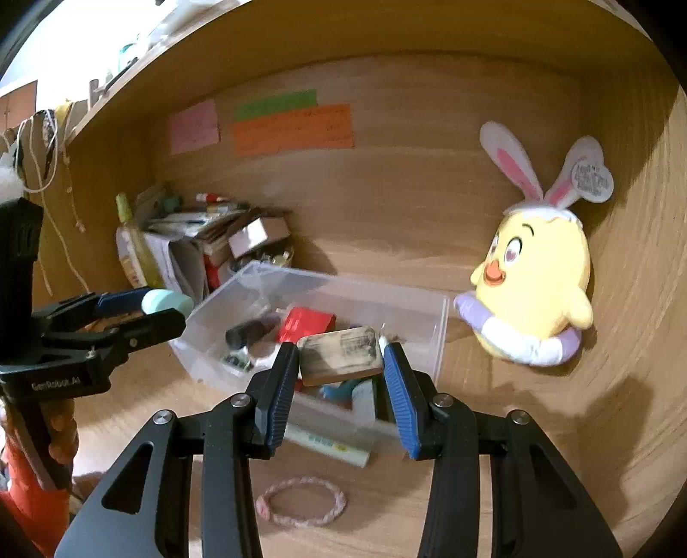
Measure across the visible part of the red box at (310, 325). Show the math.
Physical span: about 6.1 cm
Endpoints: (283, 323), (333, 328)
Span in the image = sqrt((333 - 283)^2 + (328 - 323)^2) = 50 px
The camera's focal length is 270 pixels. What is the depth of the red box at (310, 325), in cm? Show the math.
Distance = focal length * physical span / span in the image = 270 * 6.1 / 50 = 32.9 cm
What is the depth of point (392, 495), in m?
0.16
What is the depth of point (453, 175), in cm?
30.1
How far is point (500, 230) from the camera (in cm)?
24.9
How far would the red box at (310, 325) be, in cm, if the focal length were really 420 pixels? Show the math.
Distance = focal length * physical span / span in the image = 420 * 6.1 / 50 = 51.2 cm
